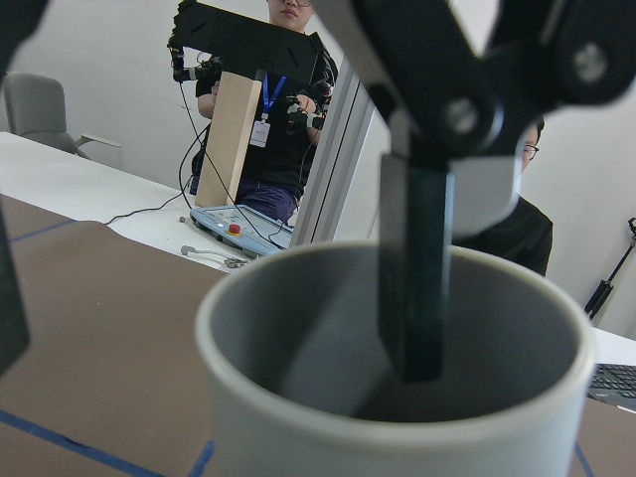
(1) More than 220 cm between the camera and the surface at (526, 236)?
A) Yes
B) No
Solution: B
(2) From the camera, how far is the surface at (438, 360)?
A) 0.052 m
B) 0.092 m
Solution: B
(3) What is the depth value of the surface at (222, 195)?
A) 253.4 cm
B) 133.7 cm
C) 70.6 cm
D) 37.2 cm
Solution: B
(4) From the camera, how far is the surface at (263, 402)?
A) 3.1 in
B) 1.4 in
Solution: A
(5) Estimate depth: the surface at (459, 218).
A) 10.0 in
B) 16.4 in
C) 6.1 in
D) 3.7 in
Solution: D
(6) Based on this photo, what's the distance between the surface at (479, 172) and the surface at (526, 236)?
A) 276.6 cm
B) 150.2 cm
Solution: B
